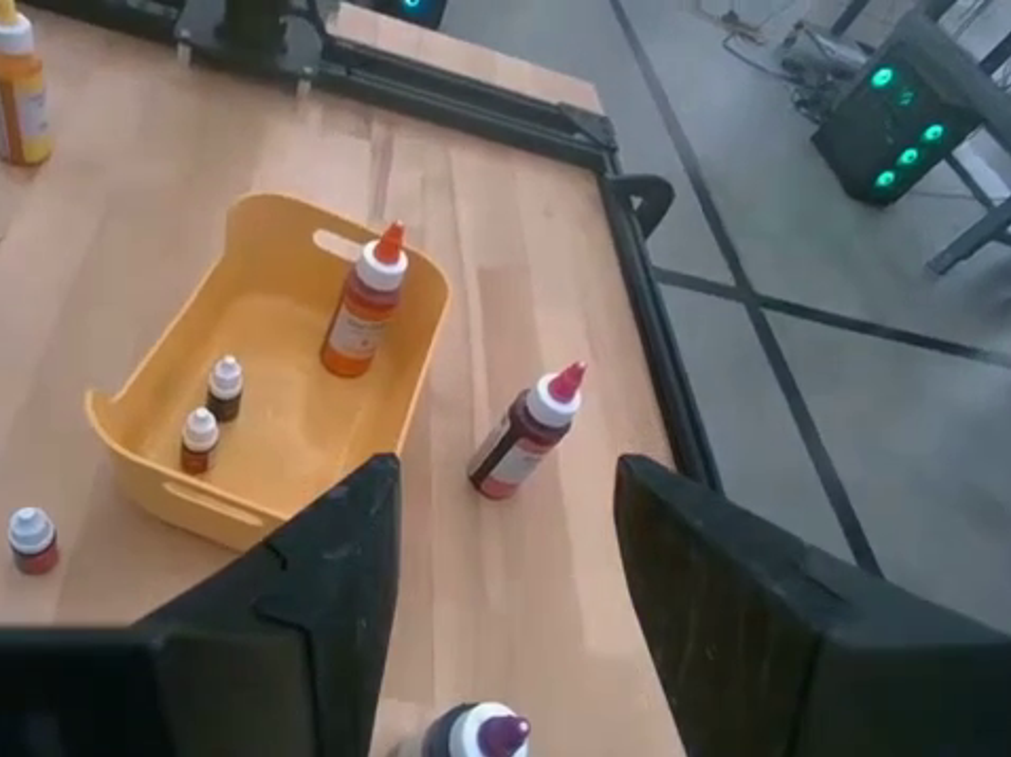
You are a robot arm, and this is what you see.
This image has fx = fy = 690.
**Question:** Does the bigger orange-tipped bottle seen at column 369, row 305 have a width smaller than 7 centimetres? Return JSON.
**Answer:** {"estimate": true}

**Question:** right or left: where does the bigger orange-tipped bottle seen at column 369, row 305 have to go to get to the red nozzle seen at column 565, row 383? Return JSON.
**Answer:** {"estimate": "right"}

**Question:** On screen, relative to the yellow tray seen at column 316, row 421, is the bigger orange-tipped bottle seen at column 369, row 305 up or down? Return JSON.
**Answer:** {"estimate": "up"}

**Question:** I need to know whether the red-topped bottle seen at column 538, row 421 is too wide for fingers that open to 6 centimetres. Is it? Return JSON.
**Answer:** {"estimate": false}

**Question:** If the bigger orange-tipped bottle seen at column 369, row 305 stays put, which way does the red-topped bottle seen at column 538, row 421 go to reach it, right or left? Return JSON.
**Answer:** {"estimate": "left"}

